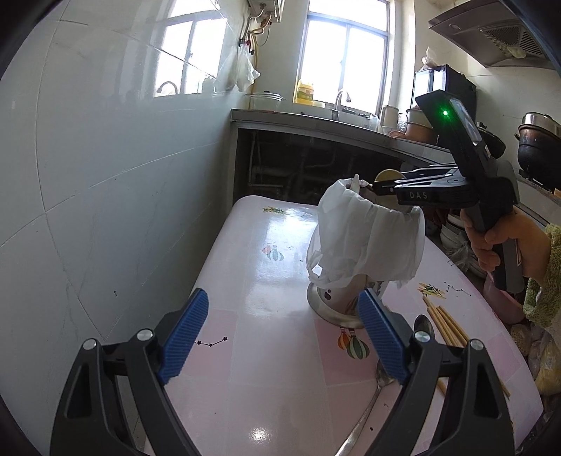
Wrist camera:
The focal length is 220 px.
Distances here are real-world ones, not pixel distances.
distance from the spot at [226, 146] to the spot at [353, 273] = 1110 mm
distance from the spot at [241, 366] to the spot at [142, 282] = 436 mm
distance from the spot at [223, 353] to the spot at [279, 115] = 1153 mm
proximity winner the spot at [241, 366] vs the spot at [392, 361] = The spot at [392, 361]
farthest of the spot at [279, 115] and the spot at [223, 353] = The spot at [279, 115]
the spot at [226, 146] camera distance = 1099 mm
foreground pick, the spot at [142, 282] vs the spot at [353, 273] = The spot at [353, 273]
